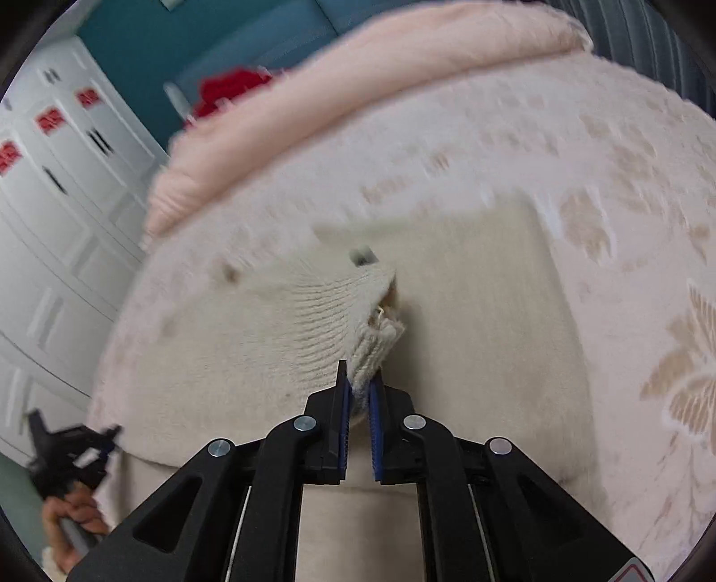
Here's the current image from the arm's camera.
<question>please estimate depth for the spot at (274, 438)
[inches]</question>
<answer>roughly 2.8 in</answer>
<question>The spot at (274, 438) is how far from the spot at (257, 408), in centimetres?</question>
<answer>roughly 13.9 cm</answer>
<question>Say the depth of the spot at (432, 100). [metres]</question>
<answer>roughly 0.472 m</answer>
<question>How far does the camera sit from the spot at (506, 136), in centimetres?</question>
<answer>roughly 29.5 cm</answer>
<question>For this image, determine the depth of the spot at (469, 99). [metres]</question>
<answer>roughly 0.419 m</answer>
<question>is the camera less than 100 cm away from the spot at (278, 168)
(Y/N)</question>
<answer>Y</answer>
